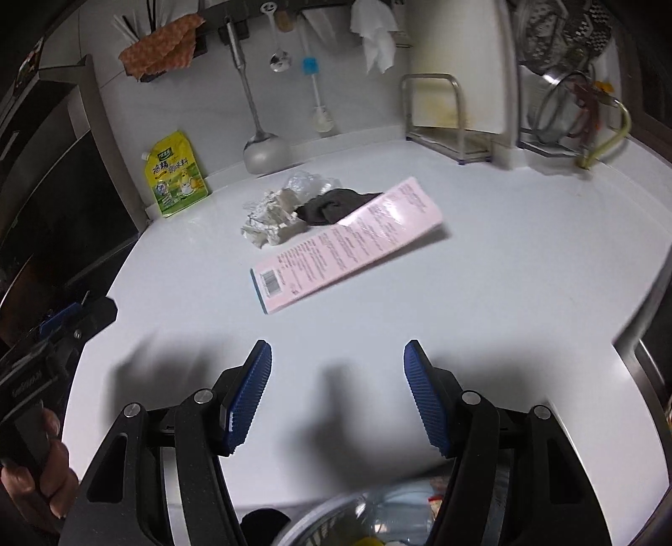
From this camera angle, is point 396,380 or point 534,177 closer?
point 396,380

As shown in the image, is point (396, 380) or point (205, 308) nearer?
point (396, 380)

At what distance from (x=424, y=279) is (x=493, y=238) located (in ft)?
0.337

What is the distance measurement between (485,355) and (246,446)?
171 millimetres

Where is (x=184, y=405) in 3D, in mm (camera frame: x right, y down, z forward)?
(-49, 38, 66)

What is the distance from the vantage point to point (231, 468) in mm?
126

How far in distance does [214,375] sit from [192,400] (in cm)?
12.5

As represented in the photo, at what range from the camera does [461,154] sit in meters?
0.373

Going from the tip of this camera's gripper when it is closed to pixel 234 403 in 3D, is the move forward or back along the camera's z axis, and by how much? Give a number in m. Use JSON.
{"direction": "back", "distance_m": 0.057}

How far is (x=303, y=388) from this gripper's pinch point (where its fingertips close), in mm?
52

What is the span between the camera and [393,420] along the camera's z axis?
0.137m

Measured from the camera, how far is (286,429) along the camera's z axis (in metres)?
0.143

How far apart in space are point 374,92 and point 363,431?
2.041 feet

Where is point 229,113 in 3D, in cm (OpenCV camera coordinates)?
(-23.0, -36.8, 42.1)

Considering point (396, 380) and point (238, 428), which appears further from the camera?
point (396, 380)

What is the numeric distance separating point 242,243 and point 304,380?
214 mm

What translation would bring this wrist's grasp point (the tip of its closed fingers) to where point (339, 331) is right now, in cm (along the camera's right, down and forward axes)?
(0.1, -0.3, 6.2)

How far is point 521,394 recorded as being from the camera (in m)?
0.125

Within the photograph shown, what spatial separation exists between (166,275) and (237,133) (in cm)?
35.2

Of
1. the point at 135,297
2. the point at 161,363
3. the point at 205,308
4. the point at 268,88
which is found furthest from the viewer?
the point at 268,88

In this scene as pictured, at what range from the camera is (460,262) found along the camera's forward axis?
218 millimetres

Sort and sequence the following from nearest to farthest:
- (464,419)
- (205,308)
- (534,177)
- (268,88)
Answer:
(464,419)
(205,308)
(534,177)
(268,88)

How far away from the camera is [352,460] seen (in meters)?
0.123

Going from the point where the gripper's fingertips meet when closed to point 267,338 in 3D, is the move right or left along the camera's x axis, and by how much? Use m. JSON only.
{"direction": "left", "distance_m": 0.057}

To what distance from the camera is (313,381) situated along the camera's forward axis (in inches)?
6.53

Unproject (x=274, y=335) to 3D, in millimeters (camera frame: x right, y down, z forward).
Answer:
(-50, 39, 200)

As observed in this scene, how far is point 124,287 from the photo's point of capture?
313 mm
